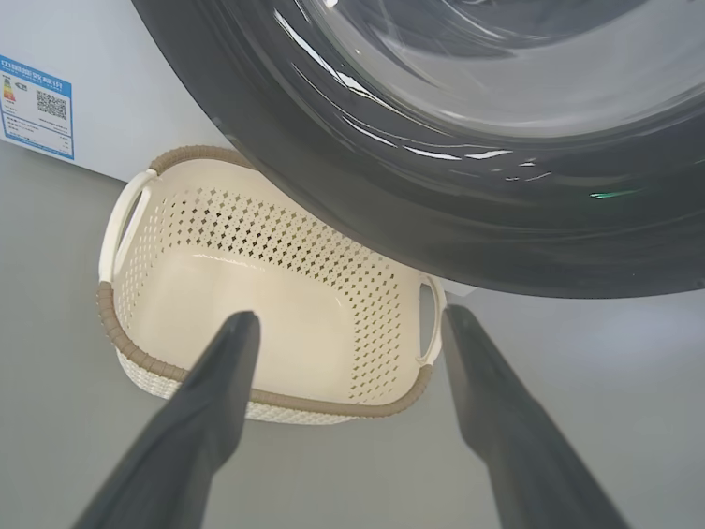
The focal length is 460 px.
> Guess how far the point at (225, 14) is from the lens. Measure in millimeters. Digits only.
279
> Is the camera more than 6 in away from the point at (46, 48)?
yep
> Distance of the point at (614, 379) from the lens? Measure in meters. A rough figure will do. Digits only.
0.70
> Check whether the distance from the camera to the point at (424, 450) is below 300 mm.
nope
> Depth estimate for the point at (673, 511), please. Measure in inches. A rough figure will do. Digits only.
24
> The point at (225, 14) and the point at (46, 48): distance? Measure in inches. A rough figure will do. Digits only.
7
